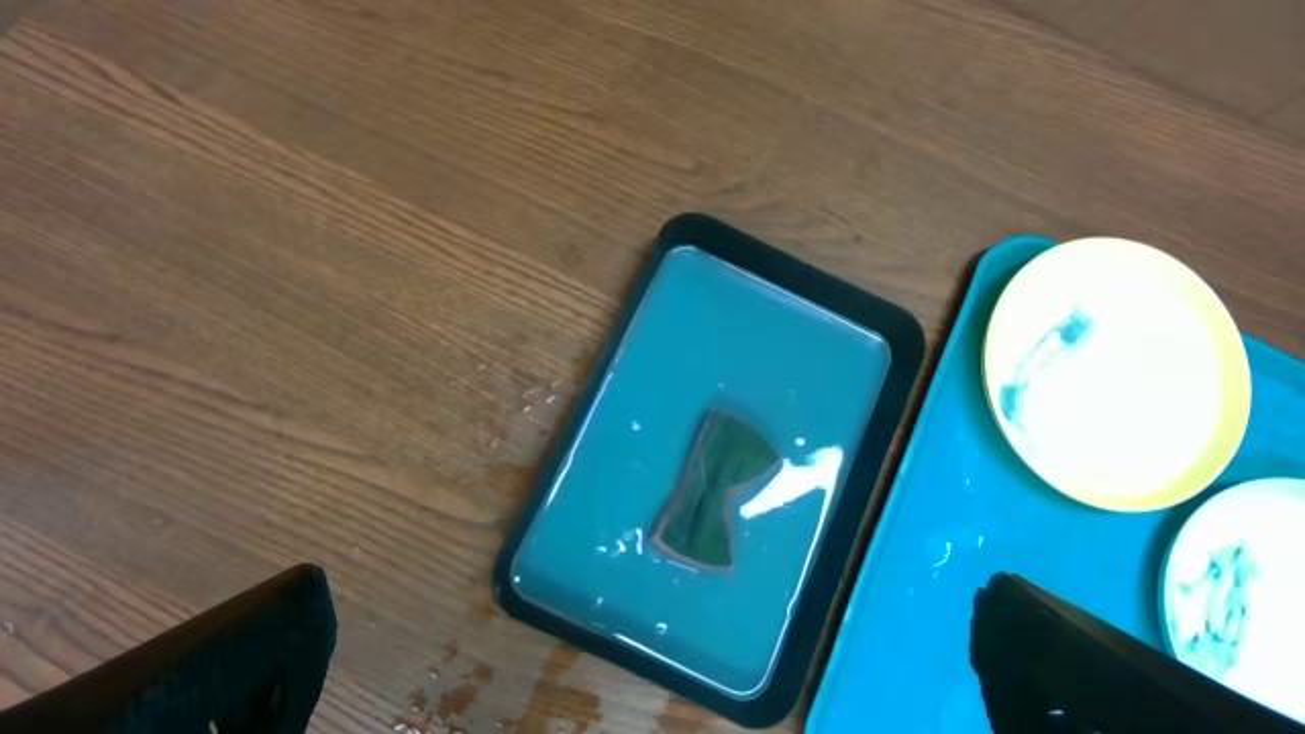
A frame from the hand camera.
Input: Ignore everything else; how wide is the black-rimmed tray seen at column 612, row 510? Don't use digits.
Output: twenty centimetres
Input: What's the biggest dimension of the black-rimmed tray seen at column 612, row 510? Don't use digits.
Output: twenty-nine centimetres
